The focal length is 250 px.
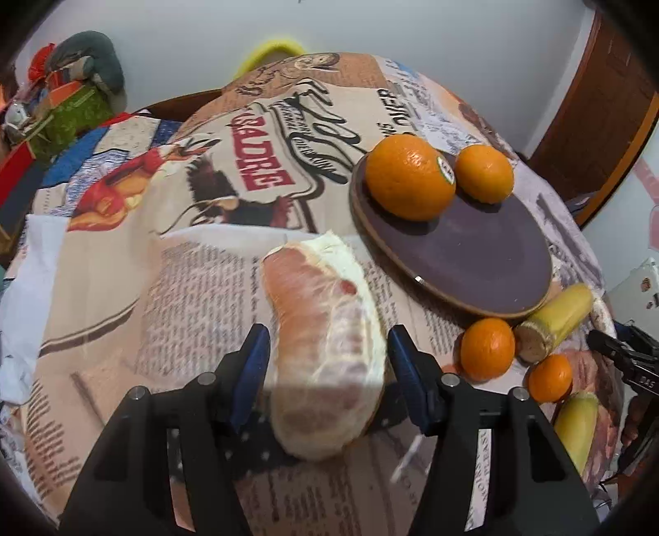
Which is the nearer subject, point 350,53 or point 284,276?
point 284,276

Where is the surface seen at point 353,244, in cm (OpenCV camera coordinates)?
(1.5, -1.4, 16.4)

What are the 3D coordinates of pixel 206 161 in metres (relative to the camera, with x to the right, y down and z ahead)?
(-0.104, -0.087, 0.181)

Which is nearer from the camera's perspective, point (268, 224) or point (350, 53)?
point (268, 224)

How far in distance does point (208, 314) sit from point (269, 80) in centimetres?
47.5

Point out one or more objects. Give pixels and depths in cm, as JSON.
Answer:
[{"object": "newspaper-print tablecloth", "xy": [185, 289], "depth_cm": 12.2}]

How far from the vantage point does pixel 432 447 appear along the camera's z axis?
0.095m

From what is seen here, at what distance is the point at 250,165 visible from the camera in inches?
7.62

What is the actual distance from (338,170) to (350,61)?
1.266ft

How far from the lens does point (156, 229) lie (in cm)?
14.4

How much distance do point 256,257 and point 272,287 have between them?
0.078 feet

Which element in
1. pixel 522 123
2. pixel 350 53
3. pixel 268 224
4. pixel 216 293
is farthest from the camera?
pixel 522 123

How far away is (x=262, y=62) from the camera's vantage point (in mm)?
936

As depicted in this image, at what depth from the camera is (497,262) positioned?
173 mm

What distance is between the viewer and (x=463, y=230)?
0.189 m

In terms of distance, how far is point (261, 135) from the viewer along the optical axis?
0.216 meters

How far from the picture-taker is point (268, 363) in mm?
108

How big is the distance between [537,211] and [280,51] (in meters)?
1.301
